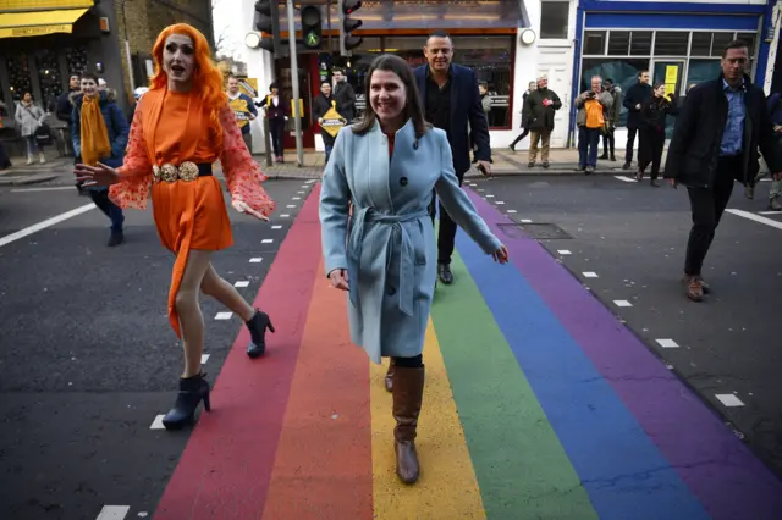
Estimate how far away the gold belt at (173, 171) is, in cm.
311.8
